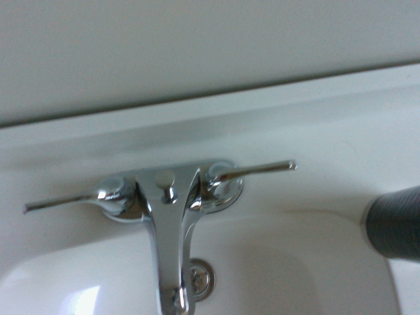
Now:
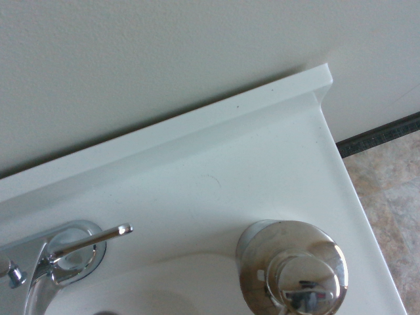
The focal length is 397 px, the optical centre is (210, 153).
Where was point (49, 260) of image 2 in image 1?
[210, 183]
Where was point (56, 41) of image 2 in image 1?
out of view
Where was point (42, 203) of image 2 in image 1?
[195, 136]
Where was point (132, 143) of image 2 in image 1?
[301, 93]
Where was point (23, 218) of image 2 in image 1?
[174, 147]
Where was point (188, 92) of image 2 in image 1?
[370, 54]
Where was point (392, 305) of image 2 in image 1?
out of view
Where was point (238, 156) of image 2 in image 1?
[378, 130]
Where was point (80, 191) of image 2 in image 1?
[228, 133]
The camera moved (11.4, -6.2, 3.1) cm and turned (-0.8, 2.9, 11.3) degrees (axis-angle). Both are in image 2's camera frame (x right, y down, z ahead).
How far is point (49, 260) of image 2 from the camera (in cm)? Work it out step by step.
In image 1: (210, 183)
Lens distortion: small
Corrected for the turn = (210, 183) rotated by (0.8, -2.9, -11.3) degrees = (195, 179)
Parallax in x = 195 - 49 = 146 px
Pixels from centre = 195 - 210 = -15 px
Depth = (focal length * move right - pixels from centre * move ahead) / parallax = (397 * 11.4 - (-15) * 3.1) / 146 = (4525.8 - (-46.5)) / 146 = 4572.3 / 146 = 31.3 cm
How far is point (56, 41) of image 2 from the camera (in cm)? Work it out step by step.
In image 1: out of view, so can't triangulate
Depth: about 18.7 cm
